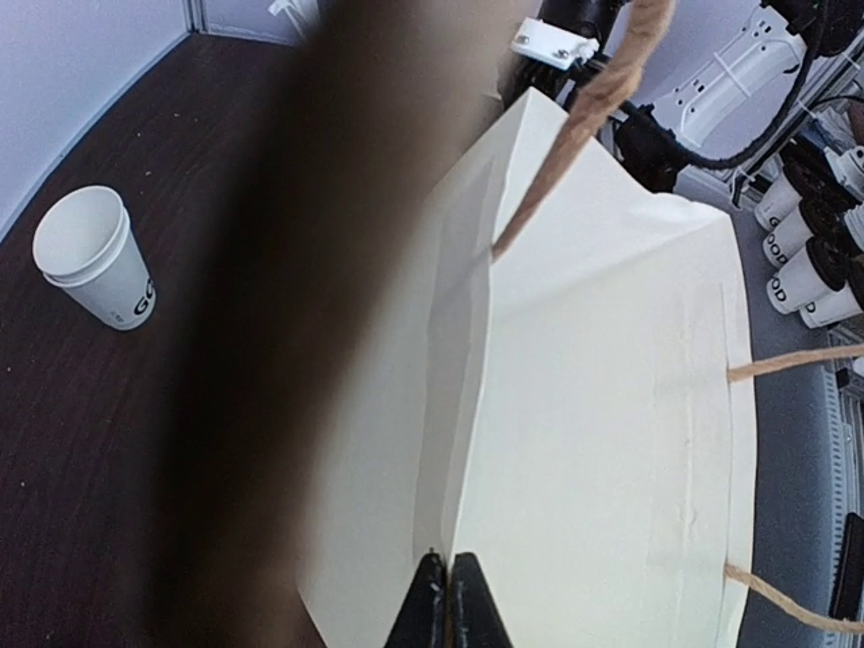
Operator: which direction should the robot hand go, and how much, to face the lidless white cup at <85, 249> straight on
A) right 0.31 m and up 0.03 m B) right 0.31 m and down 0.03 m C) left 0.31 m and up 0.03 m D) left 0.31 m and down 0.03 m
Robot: C)
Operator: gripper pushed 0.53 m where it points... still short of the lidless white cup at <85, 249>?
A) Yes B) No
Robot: B)
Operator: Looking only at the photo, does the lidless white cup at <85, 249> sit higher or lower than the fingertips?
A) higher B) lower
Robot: A)
